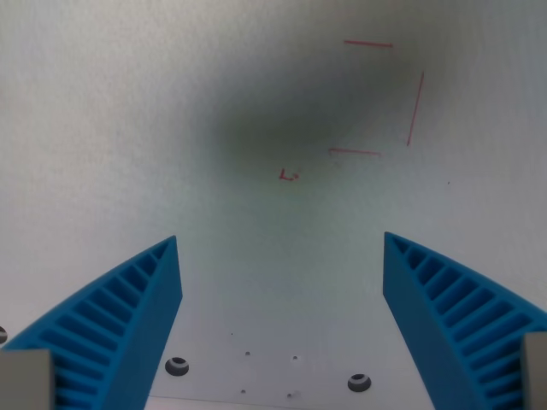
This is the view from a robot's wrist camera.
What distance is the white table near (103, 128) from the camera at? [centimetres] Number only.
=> 32.4
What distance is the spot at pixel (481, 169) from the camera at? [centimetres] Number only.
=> 33.8
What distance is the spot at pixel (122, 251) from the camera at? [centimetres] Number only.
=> 36.1
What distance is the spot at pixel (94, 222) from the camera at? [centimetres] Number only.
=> 35.1
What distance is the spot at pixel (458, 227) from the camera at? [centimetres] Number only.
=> 35.5
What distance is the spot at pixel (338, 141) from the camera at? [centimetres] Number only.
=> 32.8
